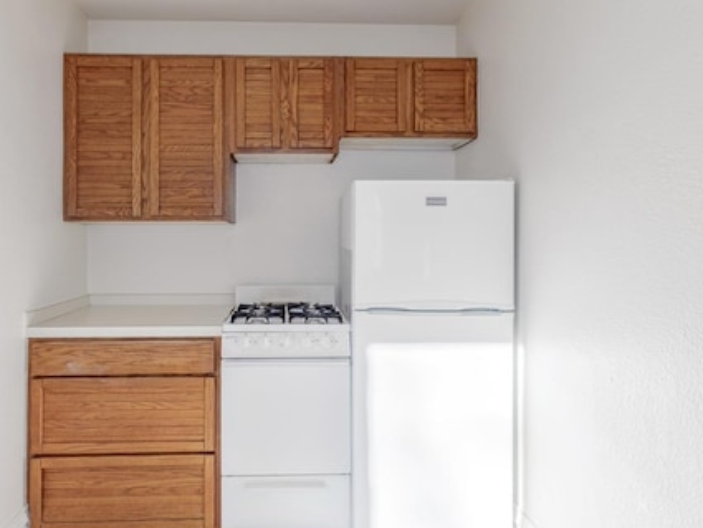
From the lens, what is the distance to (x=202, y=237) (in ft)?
9.97

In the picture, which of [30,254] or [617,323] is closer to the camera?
[617,323]

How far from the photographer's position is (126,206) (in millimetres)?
2577

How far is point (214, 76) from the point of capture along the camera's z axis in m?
2.57

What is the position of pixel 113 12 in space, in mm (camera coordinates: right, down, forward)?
(-1222, -1292, 2724)

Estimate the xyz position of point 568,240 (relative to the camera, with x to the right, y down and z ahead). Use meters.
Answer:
(0.71, -0.08, 1.96)

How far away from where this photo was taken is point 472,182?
229cm

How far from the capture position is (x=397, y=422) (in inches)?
90.7

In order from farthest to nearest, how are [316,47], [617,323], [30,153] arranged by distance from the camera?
1. [316,47]
2. [30,153]
3. [617,323]

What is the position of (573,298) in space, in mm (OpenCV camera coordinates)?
(711, 108, 1934)

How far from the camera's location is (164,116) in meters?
2.57

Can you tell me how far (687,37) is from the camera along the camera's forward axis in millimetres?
1373

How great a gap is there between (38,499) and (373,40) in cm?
271

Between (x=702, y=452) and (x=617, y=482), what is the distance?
1.24ft

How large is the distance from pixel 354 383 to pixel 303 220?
108cm

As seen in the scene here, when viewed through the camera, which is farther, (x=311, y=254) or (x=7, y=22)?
(x=311, y=254)

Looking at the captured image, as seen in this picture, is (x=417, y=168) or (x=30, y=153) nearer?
(x=30, y=153)

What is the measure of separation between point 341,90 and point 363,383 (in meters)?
1.36

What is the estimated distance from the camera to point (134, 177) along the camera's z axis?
2.57 meters

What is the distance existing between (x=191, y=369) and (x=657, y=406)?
1.62 m

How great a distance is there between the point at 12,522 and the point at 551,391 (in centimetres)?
207

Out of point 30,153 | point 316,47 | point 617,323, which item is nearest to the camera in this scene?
point 617,323

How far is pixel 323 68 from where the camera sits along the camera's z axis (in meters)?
2.65
